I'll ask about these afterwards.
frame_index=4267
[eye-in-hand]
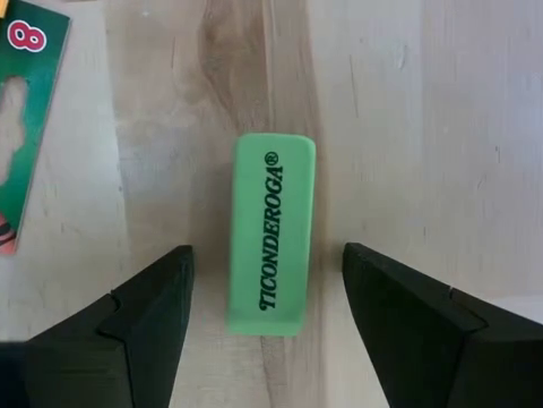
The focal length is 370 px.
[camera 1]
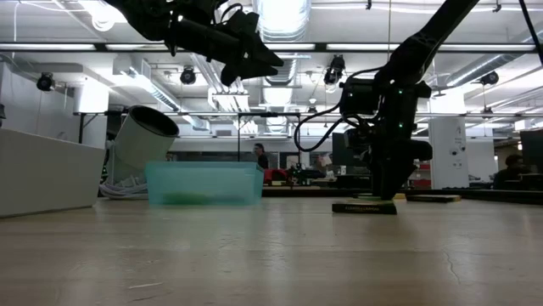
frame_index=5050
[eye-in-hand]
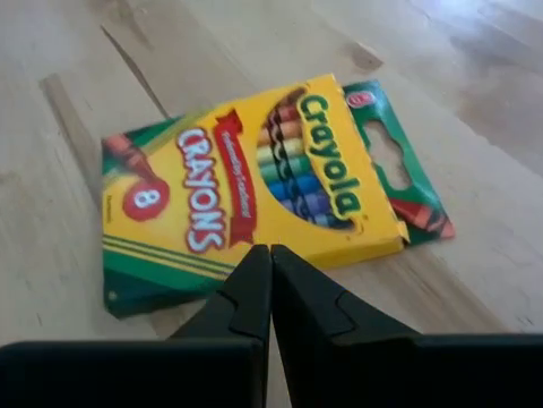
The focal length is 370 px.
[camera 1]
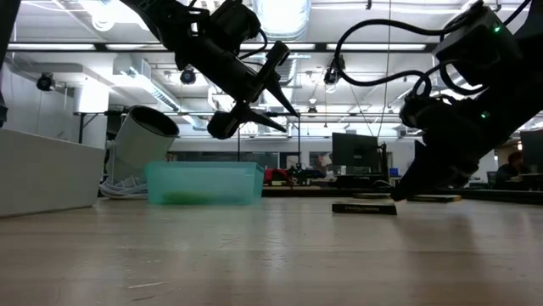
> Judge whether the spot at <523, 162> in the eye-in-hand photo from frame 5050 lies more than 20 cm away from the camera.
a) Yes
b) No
b
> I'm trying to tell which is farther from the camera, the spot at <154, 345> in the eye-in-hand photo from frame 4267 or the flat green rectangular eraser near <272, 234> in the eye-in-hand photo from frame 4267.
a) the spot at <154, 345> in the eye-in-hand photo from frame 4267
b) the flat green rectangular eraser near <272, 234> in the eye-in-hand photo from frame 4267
b
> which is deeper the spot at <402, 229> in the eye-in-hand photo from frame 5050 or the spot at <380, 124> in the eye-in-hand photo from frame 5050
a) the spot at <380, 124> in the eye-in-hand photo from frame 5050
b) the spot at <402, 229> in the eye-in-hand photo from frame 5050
a
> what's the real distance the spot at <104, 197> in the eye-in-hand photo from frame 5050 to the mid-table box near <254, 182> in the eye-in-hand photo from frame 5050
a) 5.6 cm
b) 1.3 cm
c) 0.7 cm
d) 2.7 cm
a
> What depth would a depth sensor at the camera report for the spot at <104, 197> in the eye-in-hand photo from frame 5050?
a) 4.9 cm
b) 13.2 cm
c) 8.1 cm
b
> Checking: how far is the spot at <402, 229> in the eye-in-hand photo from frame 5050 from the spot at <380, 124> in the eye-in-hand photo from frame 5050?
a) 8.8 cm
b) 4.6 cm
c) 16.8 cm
b
